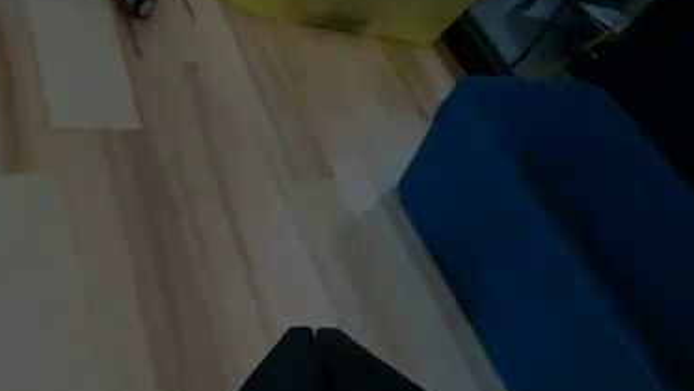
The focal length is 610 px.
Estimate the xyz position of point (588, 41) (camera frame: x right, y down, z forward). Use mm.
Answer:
(1001, -639, 2794)

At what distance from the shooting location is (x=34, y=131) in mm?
241

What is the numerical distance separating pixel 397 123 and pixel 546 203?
0.103 metres

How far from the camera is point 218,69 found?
32.4cm

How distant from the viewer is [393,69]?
1.348 feet

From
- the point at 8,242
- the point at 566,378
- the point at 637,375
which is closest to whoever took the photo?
the point at 8,242

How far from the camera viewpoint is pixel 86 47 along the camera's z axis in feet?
0.942

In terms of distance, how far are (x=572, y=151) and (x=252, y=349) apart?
235mm

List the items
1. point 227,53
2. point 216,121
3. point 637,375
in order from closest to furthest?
point 637,375, point 216,121, point 227,53

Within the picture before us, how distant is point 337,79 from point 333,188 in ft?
0.302

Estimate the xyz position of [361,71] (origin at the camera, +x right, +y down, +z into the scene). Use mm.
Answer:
(7, -77, 391)

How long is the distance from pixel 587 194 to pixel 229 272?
0.738ft

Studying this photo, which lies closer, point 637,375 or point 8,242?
point 8,242

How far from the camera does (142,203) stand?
24.4cm

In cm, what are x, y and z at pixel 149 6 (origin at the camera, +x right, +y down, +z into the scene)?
(-10.7, -10.2, 32.3)

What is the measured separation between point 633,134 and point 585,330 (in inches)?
5.88

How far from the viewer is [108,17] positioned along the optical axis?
0.309 metres

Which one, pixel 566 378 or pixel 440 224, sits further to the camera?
pixel 440 224

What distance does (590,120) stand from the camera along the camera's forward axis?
1.190 feet

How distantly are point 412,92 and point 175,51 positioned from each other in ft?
0.516

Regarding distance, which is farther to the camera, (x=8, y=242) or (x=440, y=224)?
(x=440, y=224)

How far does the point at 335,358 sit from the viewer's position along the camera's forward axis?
89 mm

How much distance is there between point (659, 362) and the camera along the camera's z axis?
0.339m
